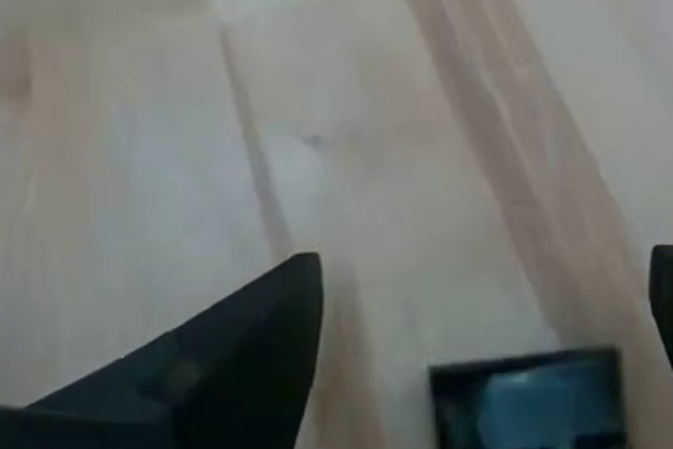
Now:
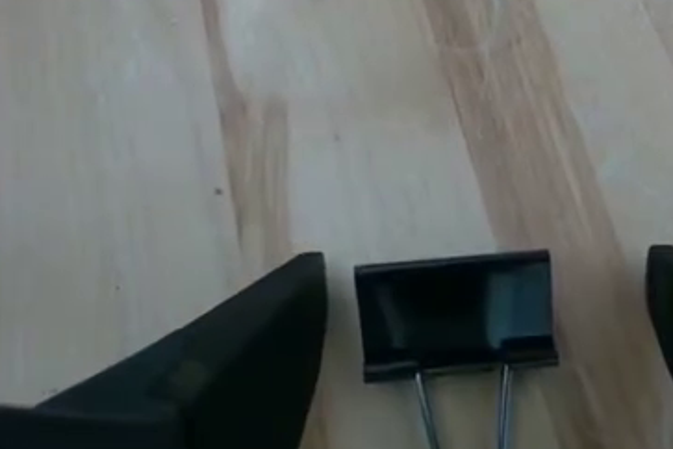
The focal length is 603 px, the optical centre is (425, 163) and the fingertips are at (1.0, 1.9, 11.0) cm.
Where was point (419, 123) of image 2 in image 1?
[487, 278]
